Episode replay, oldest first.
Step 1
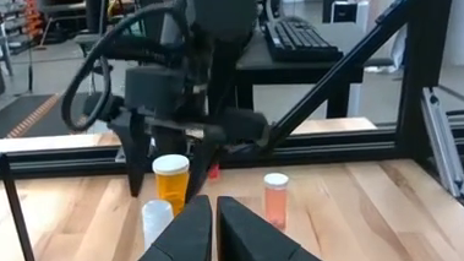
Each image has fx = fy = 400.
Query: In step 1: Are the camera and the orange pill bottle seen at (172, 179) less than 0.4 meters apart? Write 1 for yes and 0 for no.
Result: 0
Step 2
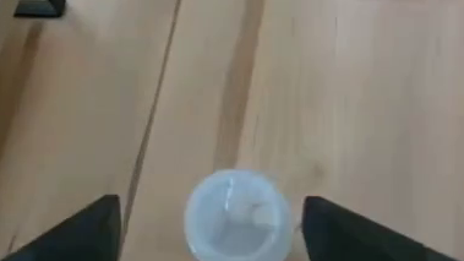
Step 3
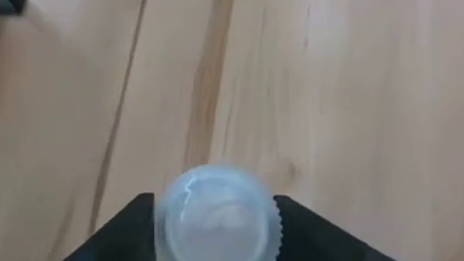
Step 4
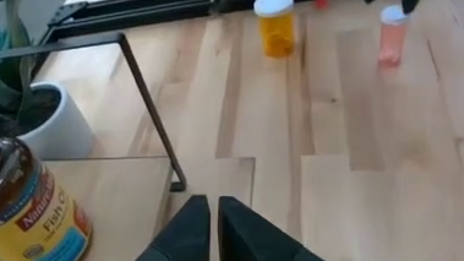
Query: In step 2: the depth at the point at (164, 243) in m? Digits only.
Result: 0.175
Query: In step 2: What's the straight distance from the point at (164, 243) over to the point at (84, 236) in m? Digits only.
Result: 0.104
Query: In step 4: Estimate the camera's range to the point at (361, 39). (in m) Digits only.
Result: 0.505
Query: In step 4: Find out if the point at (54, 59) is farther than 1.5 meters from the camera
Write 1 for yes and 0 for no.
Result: 0
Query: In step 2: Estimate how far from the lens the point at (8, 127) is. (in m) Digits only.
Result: 0.200
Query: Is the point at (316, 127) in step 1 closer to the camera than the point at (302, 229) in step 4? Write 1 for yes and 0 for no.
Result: 0
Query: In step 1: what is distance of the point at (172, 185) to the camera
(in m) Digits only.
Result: 0.479
